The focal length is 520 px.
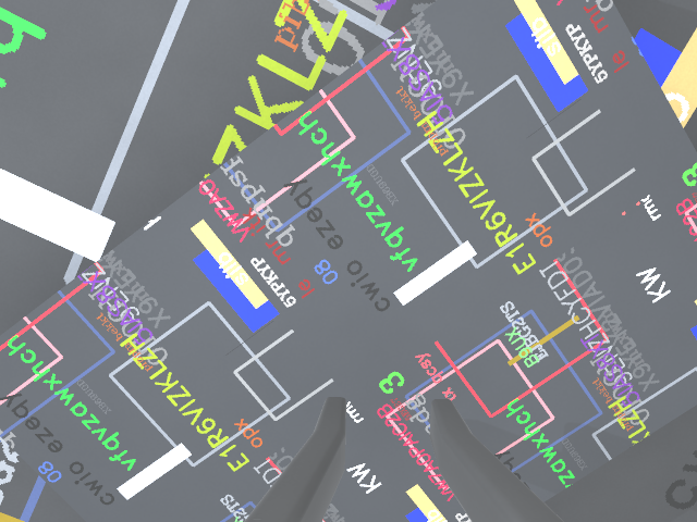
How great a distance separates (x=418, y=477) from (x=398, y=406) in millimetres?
25

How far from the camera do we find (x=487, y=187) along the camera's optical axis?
0.138 m

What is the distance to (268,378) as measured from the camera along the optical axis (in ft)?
0.485

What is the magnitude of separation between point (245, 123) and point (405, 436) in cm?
10.6

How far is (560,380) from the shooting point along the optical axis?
151mm

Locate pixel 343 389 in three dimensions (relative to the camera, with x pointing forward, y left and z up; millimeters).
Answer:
(150, 1, -37)

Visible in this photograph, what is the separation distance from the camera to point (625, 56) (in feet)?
0.435

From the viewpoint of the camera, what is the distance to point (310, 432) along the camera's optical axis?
152 millimetres

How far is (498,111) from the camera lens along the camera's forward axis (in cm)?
13.4

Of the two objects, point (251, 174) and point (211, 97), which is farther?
point (211, 97)

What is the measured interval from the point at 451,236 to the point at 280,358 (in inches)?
2.30

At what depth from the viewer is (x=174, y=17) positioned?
0.151 metres

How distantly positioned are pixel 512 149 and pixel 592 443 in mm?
92

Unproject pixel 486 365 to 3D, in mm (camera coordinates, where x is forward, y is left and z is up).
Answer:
(150, -40, -30)

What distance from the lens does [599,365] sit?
5.94 inches

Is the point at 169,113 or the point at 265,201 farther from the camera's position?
the point at 169,113
